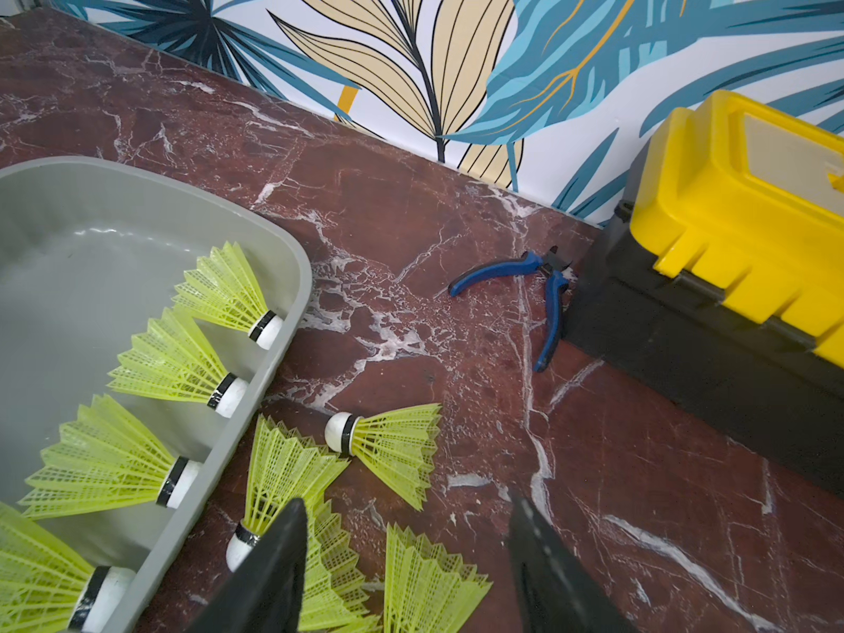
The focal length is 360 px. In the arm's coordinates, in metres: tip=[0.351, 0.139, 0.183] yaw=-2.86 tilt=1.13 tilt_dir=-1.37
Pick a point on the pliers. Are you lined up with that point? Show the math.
Pliers: at (547, 265)
Where the gripper would land if it went straight down: (361, 567)
Gap right in the picture ≈ 0.175 m
Gap up in the picture ≈ 0.255 m
Picture right, in the arm's axes = (cos(yaw), sin(yaw)) = (cos(-2.86), sin(-2.86)) = (-0.961, -0.278)
Picture up, in the arm's axes = (-sin(yaw), cos(yaw)) = (0.278, -0.961)
Move = gap right × picture right + gap up × picture up = 0.175 × (-0.961, -0.278) + 0.255 × (0.278, -0.961) = (-0.097, -0.294) m
Goal = tip + move = (0.351, 0.139) + (-0.097, -0.294) = (0.254, -0.155) m
Length of the move = √((-0.097)² + (-0.294)²) = 0.310 m
Lined up (within 0.02 m)? 0.310 ≥ 0.02, so no
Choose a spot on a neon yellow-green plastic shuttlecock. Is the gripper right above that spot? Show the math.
Neon yellow-green plastic shuttlecock: at (434, 590)
Where the gripper would land if it went straight down: (361, 567)
Gap right in the picture ≈ 0.041 m
Gap up in the picture ≈ -0.011 m
Picture right, in the arm's axes = (cos(yaw), sin(yaw)) = (cos(-2.86), sin(-2.86)) = (-0.961, -0.278)
Picture up, in the arm's axes = (-sin(yaw), cos(yaw)) = (0.278, -0.961)
Move = gap right × picture right + gap up × picture up = 0.041 × (-0.961, -0.278) + (-0.011) × (0.278, -0.961) = (-0.042, -0.001) m
Goal = tip + move = (0.351, 0.139) + (-0.042, -0.001) = (0.309, 0.138) m
Length of the move = √((-0.042)² + (-0.001)²) = 0.042 m
Lined up (within 0.02 m)? 0.042 ≥ 0.02, so no
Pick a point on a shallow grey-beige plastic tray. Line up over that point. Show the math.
Shallow grey-beige plastic tray: at (51, 256)
Where the gripper would land if it went straight down: (361, 567)
Gap right in the picture ≈ -0.279 m
Gap up in the picture ≈ 0.195 m
Picture right, in the arm's axes = (cos(yaw), sin(yaw)) = (cos(-2.86), sin(-2.86)) = (-0.961, -0.278)
Picture up, in the arm's axes = (-sin(yaw), cos(yaw)) = (0.278, -0.961)
Move = gap right × picture right + gap up × picture up = -0.279 × (-0.961, -0.278) + 0.195 × (0.278, -0.961) = (0.322, -0.110) m
Goal = tip + move = (0.351, 0.139) + (0.322, -0.110) = (0.673, 0.029) m
Length of the move = √(0.322² + (-0.110)²) = 0.340 m
Already lined up (within 0.02 m)? 0.340 ≥ 0.02, so no
